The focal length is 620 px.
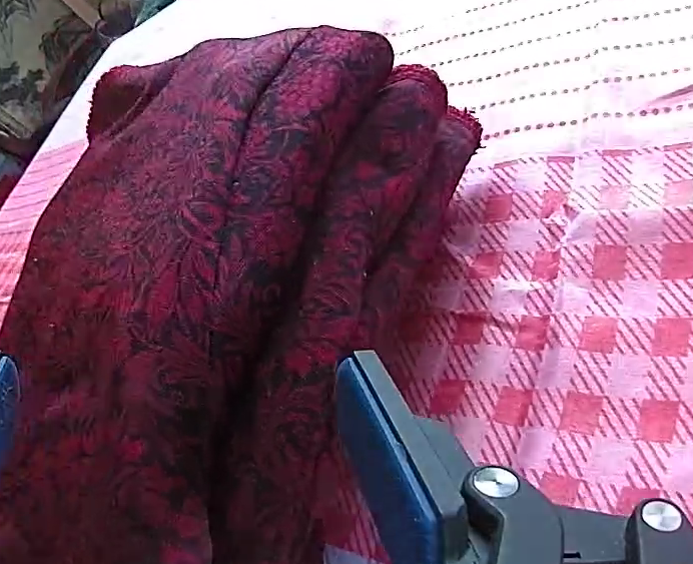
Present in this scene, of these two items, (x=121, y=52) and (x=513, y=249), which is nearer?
(x=513, y=249)

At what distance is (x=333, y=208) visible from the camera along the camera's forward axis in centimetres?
18.5

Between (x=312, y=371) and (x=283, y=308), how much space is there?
0.021 m

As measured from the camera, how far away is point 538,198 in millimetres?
238

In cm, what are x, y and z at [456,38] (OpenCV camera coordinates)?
(6.7, -13.1, 32.2)

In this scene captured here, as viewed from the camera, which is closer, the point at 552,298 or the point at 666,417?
the point at 666,417

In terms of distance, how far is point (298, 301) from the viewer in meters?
0.176

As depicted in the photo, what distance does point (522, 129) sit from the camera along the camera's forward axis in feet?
0.857

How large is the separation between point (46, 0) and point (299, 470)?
7.253 feet

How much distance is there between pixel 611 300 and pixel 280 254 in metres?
0.114

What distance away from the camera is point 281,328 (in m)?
0.174

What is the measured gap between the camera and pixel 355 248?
0.182 m

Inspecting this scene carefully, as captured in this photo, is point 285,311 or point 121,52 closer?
point 285,311

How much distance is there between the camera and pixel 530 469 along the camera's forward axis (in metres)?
0.183

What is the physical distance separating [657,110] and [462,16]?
0.150 m

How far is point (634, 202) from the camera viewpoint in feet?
0.685

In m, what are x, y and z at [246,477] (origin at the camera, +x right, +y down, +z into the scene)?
(-0.025, 0.054, 0.161)
